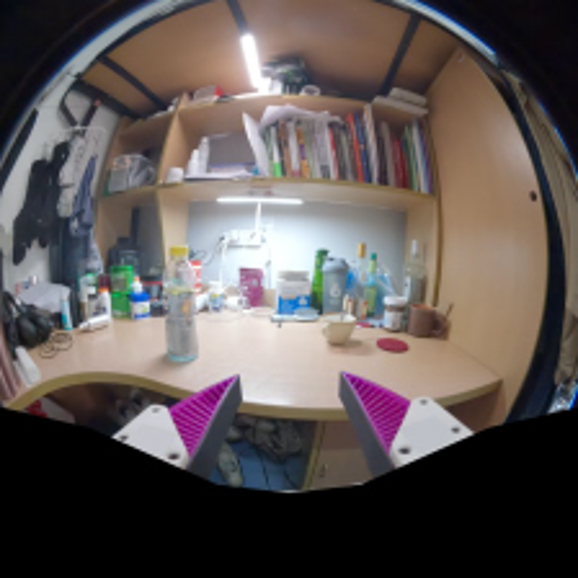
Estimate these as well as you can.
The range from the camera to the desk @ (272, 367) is 43.2cm.
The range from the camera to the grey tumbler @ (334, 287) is 77.4cm.
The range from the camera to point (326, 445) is 46.9cm.
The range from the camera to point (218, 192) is 74.4cm.
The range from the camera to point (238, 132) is 86.1cm.
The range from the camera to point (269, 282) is 106.8cm.
